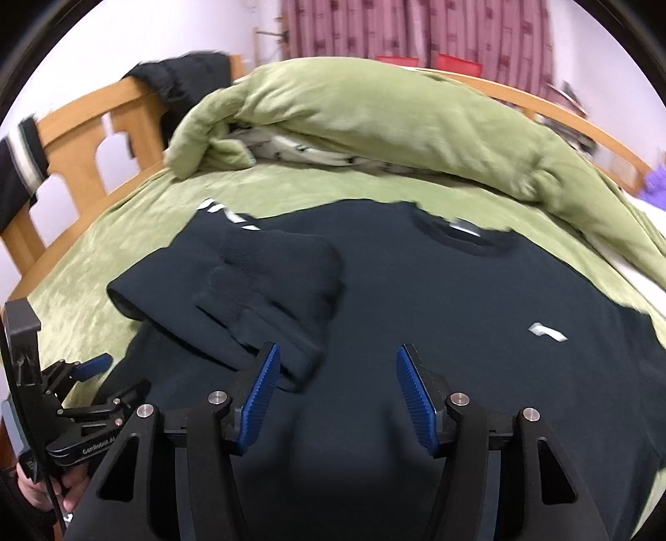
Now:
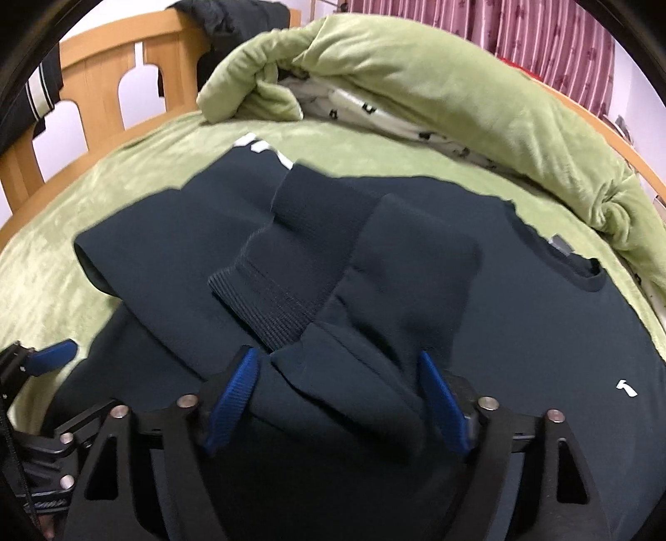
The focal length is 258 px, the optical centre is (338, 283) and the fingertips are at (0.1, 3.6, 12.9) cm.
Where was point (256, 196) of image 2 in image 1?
[216, 245]
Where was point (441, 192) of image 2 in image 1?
[356, 208]
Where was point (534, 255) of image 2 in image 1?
[434, 240]
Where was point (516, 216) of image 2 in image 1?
[419, 212]
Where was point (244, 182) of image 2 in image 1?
[210, 237]
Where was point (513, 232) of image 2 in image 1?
[414, 226]
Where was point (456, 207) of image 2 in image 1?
[365, 219]
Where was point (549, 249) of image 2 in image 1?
[448, 233]
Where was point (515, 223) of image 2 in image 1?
[415, 219]
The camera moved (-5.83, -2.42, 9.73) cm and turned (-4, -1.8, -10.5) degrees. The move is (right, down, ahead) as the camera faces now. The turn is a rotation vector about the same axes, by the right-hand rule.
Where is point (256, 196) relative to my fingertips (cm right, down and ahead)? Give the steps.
Same point in image 1: (216, 245)
Lens distortion: too large to triangulate
Depth ≈ 16.7 cm
Right of the camera ≈ -5.7 cm
Down from the camera ≈ -6.2 cm
From the fingertips = (right, down, depth) - fingertips = (-5.7, -6.2, 16.7) - (0.1, 3.6, 12.9) = (-5.8, -9.8, 3.8) cm
Between the fingers? no
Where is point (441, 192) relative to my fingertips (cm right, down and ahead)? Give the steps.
Same point in image 1: (356, 208)
Lens distortion: too large to triangulate
Depth ≈ 24.9 cm
Right of the camera ≈ 11.1 cm
Down from the camera ≈ -9.9 cm
From the fingertips = (right, down, depth) - fingertips = (11.1, -9.9, 24.9) - (0.1, 3.6, 12.9) = (11.0, -13.5, 12.0) cm
Between the fingers? no
